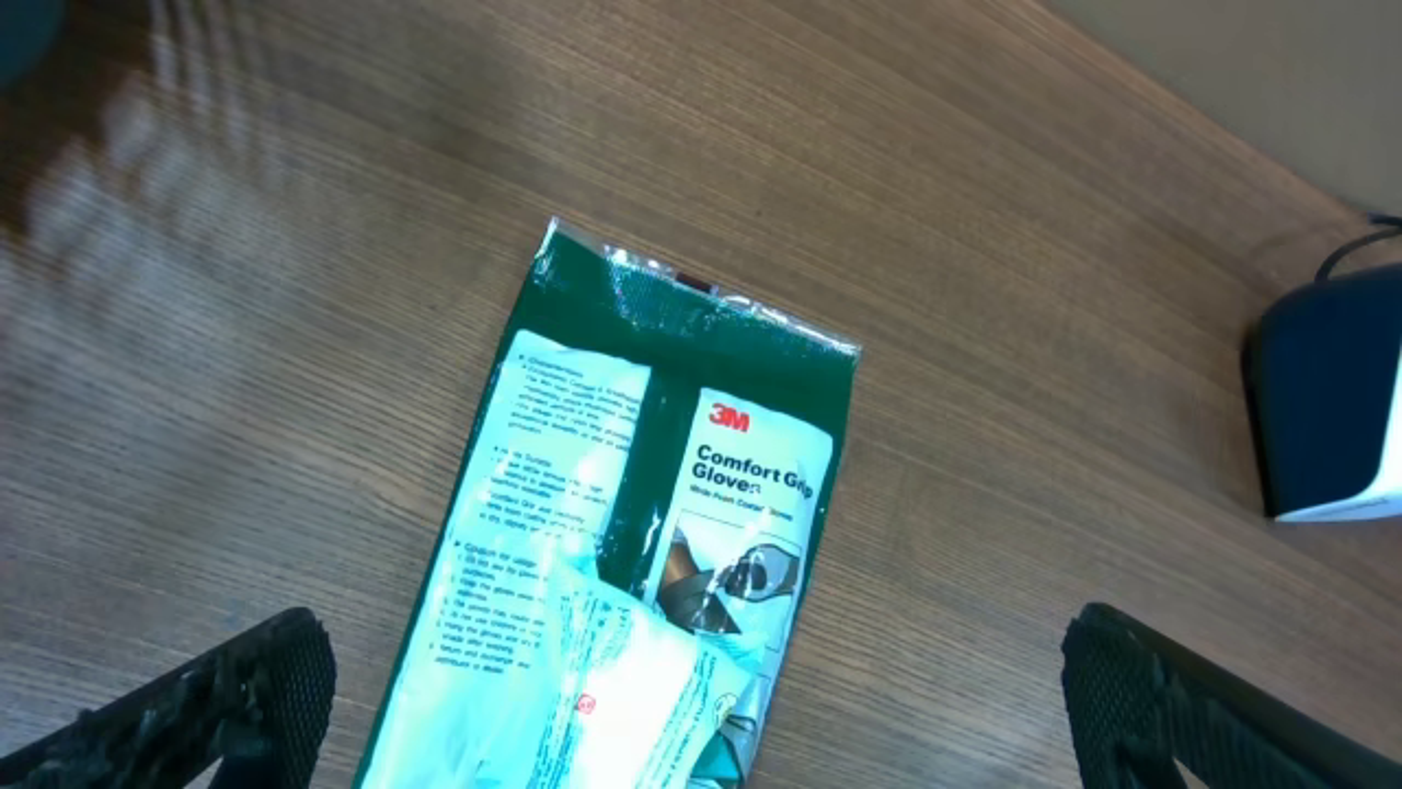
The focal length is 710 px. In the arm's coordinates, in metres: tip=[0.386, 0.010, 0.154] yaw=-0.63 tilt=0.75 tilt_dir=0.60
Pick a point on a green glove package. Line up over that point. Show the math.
Green glove package: at (616, 581)
Spot straight below the gripper: (572, 603)
Error right in the picture ≈ 0.015 m
Error up in the picture ≈ 0.007 m
Picture right, in the arm's axes = (cos(yaw), sin(yaw)) = (cos(-0.63), sin(-0.63)) = (0.808, -0.589)
Picture up, in the arm's axes = (-sin(yaw), cos(yaw)) = (0.589, 0.808)
Move = error right · picture right + error up · picture up = 0.015 · (0.808, -0.589) + 0.007 · (0.589, 0.808) = (0.016, -0.003) m
Goal = tip + move = (0.386, 0.010) + (0.016, -0.003) = (0.402, 0.007) m
Length of the move = √(0.016² + (-0.003)²) = 0.016 m
Lined up before the move (within 0.02 m)? 0.016 < 0.02, so yes
